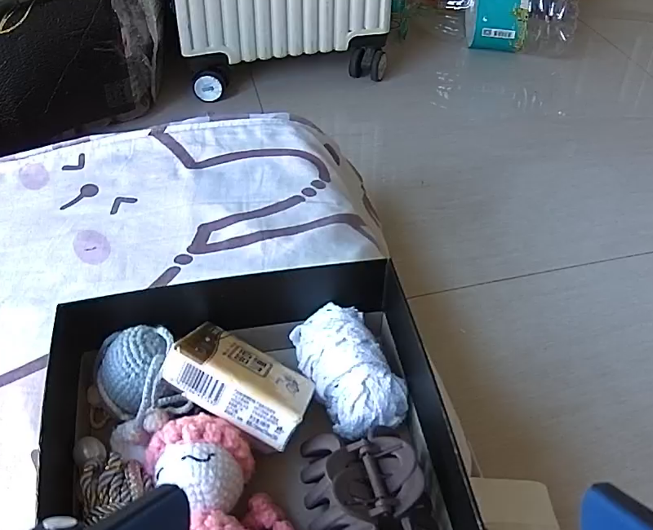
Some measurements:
- How far does the camera sit from the pink crochet doll at (x=215, y=492)? Give it in centimetres.
- 27.1 cm
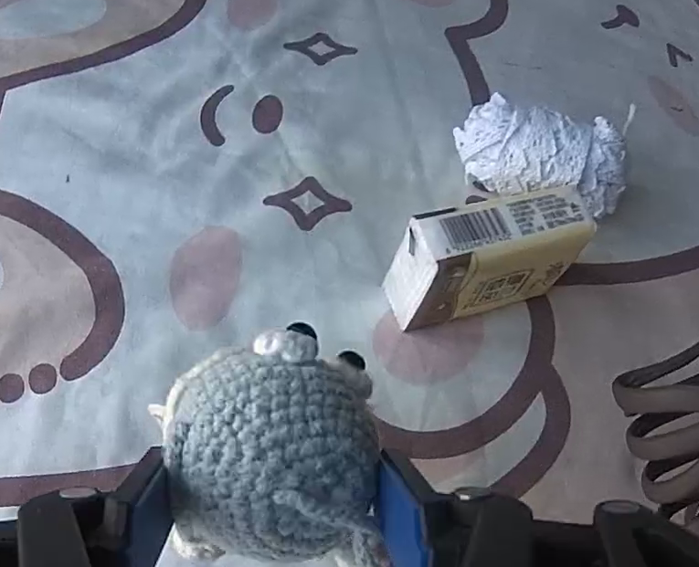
- How far does the camera sit from the spot at (x=228, y=518)? Give it in centimetres.
- 13.1 cm
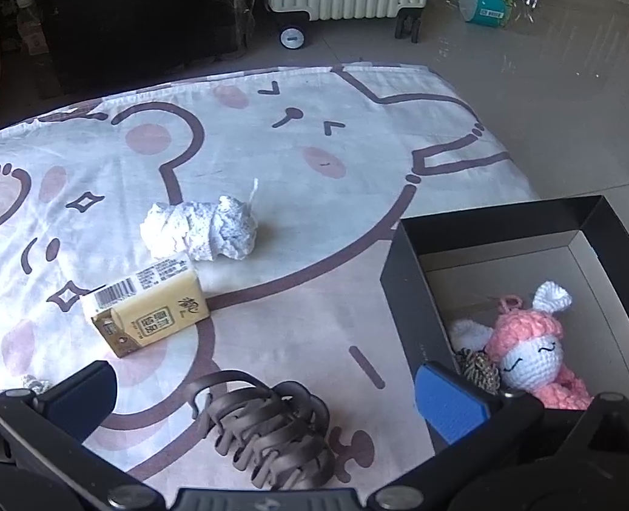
- How far does the camera sit from the spot at (x=87, y=88)? Give it in centimetres.
- 71.1 cm
